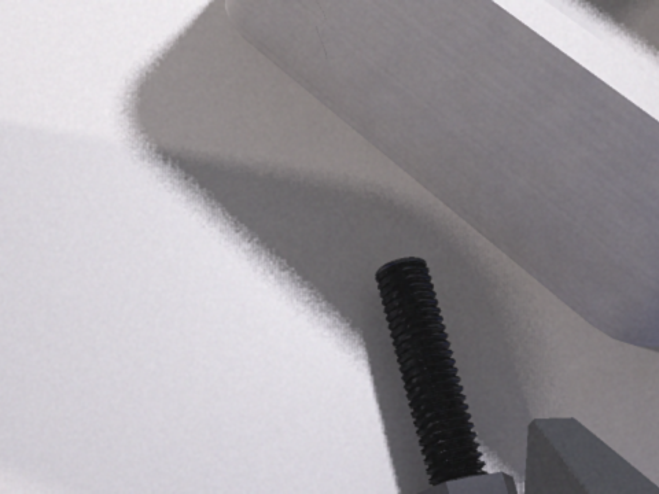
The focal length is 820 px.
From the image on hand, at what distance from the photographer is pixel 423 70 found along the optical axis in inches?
6.82

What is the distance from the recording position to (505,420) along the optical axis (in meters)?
0.18

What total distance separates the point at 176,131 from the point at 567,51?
97 millimetres

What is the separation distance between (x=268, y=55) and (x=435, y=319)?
86 mm

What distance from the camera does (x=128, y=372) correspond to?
17.1 centimetres

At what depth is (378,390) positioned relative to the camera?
0.578 feet

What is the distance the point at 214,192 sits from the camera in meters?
0.19

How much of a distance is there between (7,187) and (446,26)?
0.10 m

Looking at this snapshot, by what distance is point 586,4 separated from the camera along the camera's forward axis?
23.2cm

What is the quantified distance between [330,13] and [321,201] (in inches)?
1.71

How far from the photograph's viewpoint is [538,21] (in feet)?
0.48

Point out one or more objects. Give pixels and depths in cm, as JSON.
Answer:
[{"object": "bolt", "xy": [434, 383], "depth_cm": 16.3}]

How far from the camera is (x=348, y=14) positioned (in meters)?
0.18

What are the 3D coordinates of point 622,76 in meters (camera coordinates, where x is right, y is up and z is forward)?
(0.050, 0.029, 0.143)

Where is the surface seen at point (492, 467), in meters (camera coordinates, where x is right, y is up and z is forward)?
(0.034, -0.046, 0.172)
